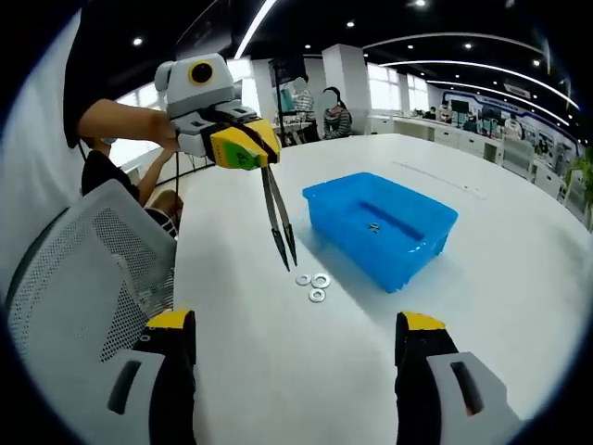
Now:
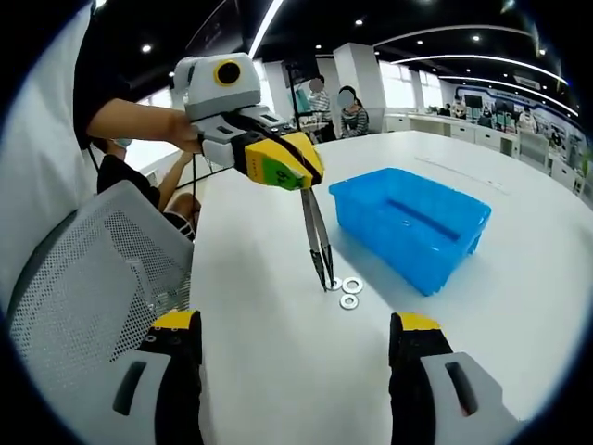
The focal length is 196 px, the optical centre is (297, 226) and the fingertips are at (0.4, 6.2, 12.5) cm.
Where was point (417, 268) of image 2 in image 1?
[382, 266]
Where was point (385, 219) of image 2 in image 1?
[355, 220]
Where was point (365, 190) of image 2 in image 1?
[338, 193]
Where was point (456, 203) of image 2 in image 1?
[424, 207]
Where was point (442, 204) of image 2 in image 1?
[411, 208]
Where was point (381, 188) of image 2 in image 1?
[353, 192]
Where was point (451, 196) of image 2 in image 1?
[420, 200]
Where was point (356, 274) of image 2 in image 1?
[324, 271]
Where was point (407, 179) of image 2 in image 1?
[379, 183]
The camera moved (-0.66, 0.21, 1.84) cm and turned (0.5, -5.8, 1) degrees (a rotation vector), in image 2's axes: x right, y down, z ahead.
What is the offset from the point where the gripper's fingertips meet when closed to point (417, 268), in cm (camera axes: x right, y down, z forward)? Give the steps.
Same point in image 1: (382, 266)
Lens distortion: too large to triangulate
Estimated depth ≈ 13.6 cm
Right of the camera ≈ 9.8 cm
Down from the camera ≈ 3.4 cm
From the fingertips = (right, down, depth) − fingertips = (9.8, 3.4, 13.6) − (0.4, 6.2, 12.5) = (9.4, -2.8, 1.1) cm
Between the fingers? no
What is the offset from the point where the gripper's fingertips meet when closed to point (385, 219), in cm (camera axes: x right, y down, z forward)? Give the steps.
Same point in image 1: (355, 220)
Lens distortion: too large to triangulate
Estimated depth ≈ 15.7 cm
Right of the camera ≈ 7.6 cm
Down from the camera ≈ -0.6 cm
From the fingertips = (right, down, depth) − fingertips = (7.6, -0.6, 15.7) − (0.4, 6.2, 12.5) = (7.2, -6.8, 3.2) cm
Between the fingers? no
